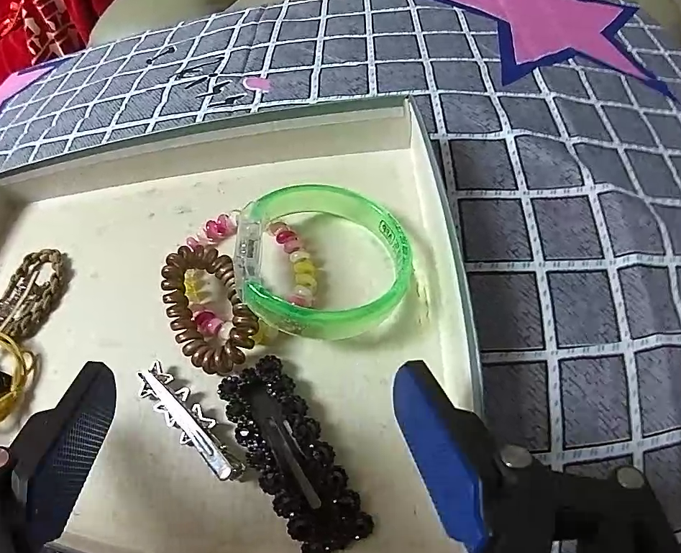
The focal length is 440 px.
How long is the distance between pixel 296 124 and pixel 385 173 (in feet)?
0.175

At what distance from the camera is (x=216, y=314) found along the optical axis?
7.26 inches

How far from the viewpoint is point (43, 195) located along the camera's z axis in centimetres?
25.0

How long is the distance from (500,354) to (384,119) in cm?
12.8

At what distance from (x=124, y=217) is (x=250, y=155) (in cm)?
8.2

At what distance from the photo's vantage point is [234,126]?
0.220 metres

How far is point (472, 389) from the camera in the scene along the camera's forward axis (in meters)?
0.136

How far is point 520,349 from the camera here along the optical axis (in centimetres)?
17.3

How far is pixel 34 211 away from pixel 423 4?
0.357 meters

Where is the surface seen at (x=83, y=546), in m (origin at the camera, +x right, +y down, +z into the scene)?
(-0.099, 0.115, 0.135)

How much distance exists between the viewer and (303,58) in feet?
0.987

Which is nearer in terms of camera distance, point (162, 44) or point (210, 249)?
point (210, 249)

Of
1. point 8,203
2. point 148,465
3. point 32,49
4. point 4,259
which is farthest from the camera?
point 32,49

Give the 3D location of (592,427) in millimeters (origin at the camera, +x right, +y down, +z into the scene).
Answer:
(105, 60, 151)

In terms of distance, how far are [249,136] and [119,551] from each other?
0.695 feet

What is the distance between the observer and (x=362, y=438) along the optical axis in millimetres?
160

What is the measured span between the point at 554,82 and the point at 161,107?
0.286m

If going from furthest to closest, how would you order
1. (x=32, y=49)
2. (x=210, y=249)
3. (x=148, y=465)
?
1. (x=32, y=49)
2. (x=210, y=249)
3. (x=148, y=465)

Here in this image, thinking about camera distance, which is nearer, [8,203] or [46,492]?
[46,492]

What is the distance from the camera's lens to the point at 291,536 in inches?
5.38

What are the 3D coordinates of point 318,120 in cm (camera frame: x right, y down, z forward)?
(-0.9, -8.0, 21.9)

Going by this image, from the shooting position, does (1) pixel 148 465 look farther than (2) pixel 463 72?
No

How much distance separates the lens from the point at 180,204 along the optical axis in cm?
23.2
